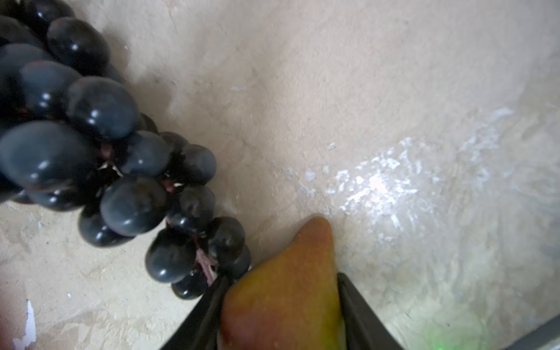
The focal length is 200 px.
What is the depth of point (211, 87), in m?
0.10
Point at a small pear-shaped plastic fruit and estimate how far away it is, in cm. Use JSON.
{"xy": [281, 308], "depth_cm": 6.5}
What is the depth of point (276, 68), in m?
0.09
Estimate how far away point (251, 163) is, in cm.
10.1
